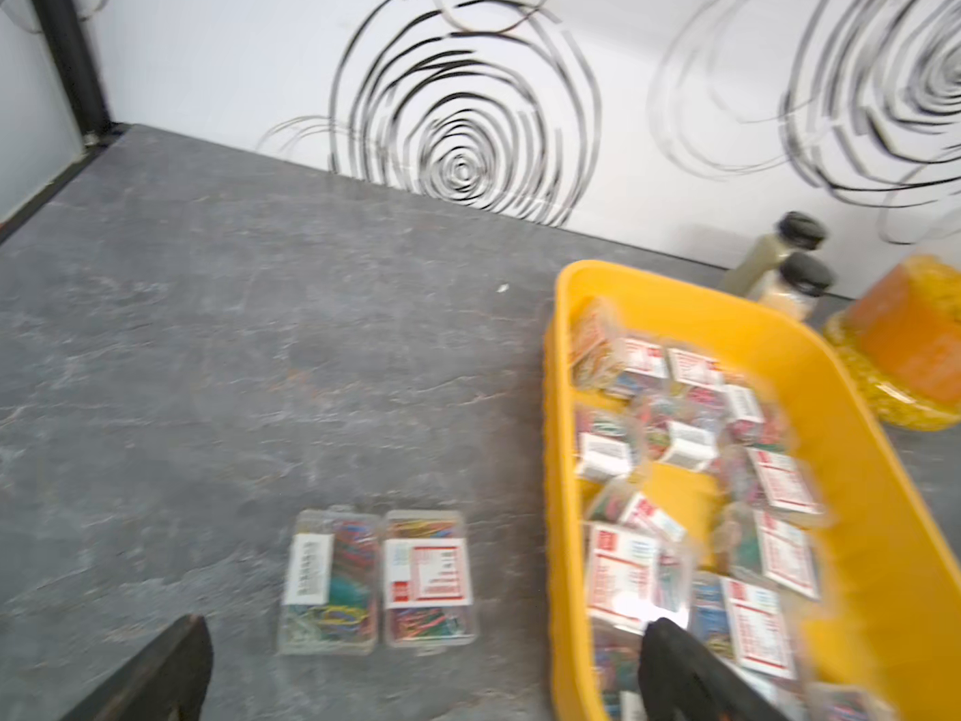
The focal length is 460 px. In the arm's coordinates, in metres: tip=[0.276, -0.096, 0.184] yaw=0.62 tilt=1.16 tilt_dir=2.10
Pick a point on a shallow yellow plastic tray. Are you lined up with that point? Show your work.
Shallow yellow plastic tray: pixel (910, 638)
Going straight down, the gripper lands at: (351, 713)
Offset right in the image ≈ 0.335 m
Offset up in the image ≈ 0.036 m
Image right, in the arm's axes = (cos(yaw), sin(yaw)) = (cos(0.62), sin(0.62)) = (0.814, 0.581)
Image up, in the arm's axes = (-sin(yaw), cos(yaw)) = (-0.581, 0.814)
Move = offset right · image right + offset up · image up = 0.335 · (0.814, 0.581) + 0.036 · (-0.581, 0.814) = (0.252, 0.224) m
New position = tip + move = (0.276, -0.096) + (0.252, 0.224) = (0.528, 0.128) m
Length of the move = √(0.252² + 0.224²) = 0.337 m
Lined up (within 0.02 m)? 0.337 ≥ 0.02, so no
